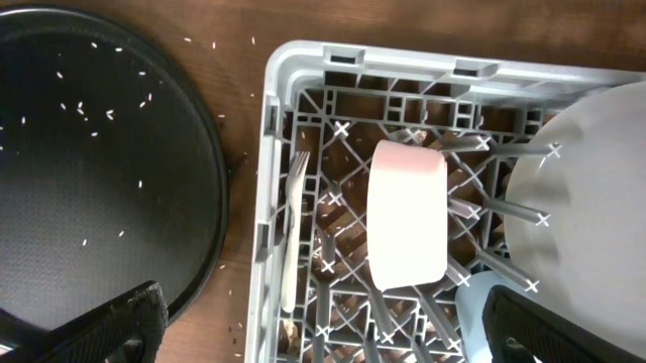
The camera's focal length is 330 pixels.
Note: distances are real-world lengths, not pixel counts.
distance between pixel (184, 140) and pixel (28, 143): 17.0 cm
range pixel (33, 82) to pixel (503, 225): 50.8 cm
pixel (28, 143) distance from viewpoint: 34.6 cm
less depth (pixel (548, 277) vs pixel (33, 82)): pixel (548, 277)
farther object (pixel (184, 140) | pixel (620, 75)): pixel (184, 140)
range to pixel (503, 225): 33.0 cm
